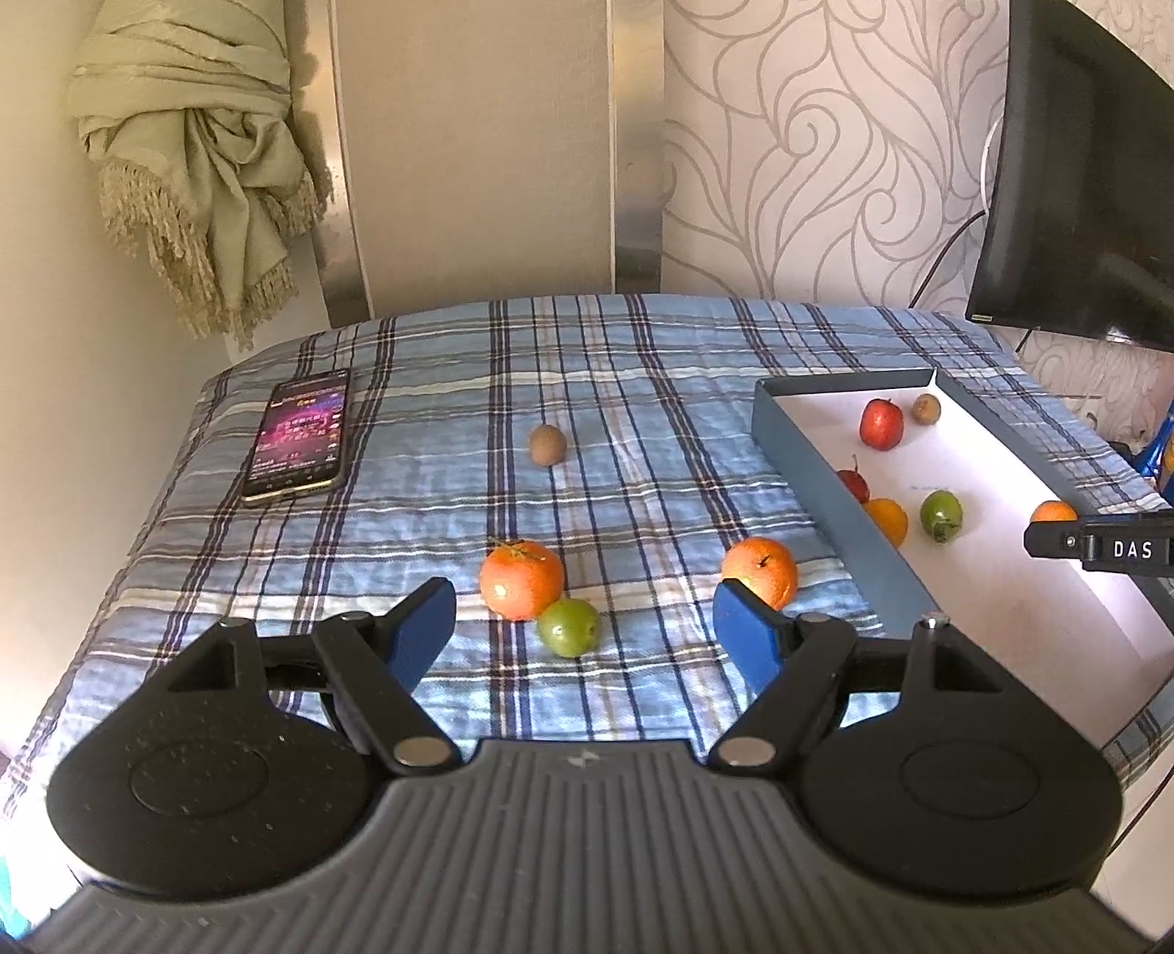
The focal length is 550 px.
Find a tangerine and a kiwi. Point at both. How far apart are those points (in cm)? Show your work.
Tangerine: at (522, 578), depth ≈ 23.8 cm
Kiwi: at (549, 445), depth ≈ 33.9 cm
Gap in the image plane ≈ 6.2 cm
Depth gap = 33.9 − 23.8 = 10.1 cm
Straight-line distance = √(gap in the image plane² + depth gap²) = √(6.2² + 10.1²) = 11.9 cm
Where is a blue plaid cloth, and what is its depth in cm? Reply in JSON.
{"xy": [456, 514], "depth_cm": 31.0}
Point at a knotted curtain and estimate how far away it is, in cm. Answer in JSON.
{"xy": [199, 169], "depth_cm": 34.9}
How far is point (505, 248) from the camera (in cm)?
56.3
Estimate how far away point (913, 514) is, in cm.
29.3
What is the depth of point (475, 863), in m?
0.04
